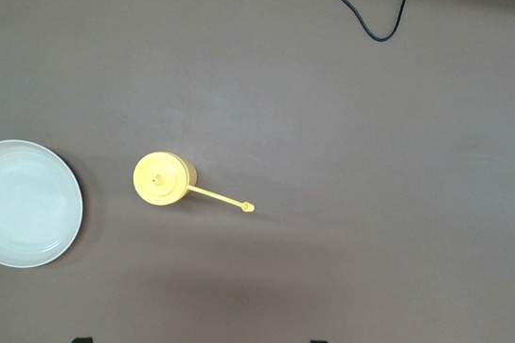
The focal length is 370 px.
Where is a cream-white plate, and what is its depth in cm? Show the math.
Pixel: (16, 197)
Opposite edges: (18, 140), (18, 266)
Size in the image = 266 - 140 = 126 px
Actual size ≈ 19.7 cm
Distance = focal length × actual size / size in the image = 370 × 19.7 / 126 = 57.8 cm
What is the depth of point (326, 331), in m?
0.614
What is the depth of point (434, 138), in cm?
57.9
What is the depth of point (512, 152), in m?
0.583
